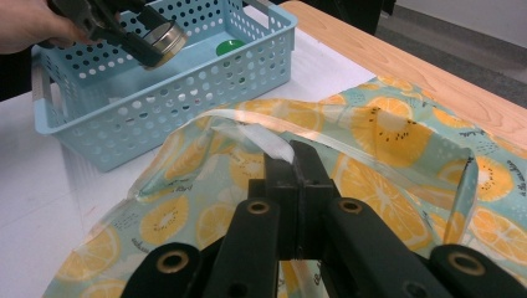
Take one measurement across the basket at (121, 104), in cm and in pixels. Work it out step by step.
Real span ≈ 28.4 cm
Edge pixels: (35, 122), (295, 24)
Span in the image = √((295 − 35)² + (122 − 24)²) = 278 px
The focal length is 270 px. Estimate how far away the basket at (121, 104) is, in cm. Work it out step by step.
Distance = focal length × real span ÷ span in the image = 270 × 28.4 ÷ 278 = 27.6 cm
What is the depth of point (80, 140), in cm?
26.3
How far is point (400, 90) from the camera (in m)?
0.330
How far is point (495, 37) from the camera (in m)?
1.295
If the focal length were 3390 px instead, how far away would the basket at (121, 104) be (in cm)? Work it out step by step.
Distance = focal length × real span ÷ span in the image = 3390 × 28.4 ÷ 278 = 346.3 cm
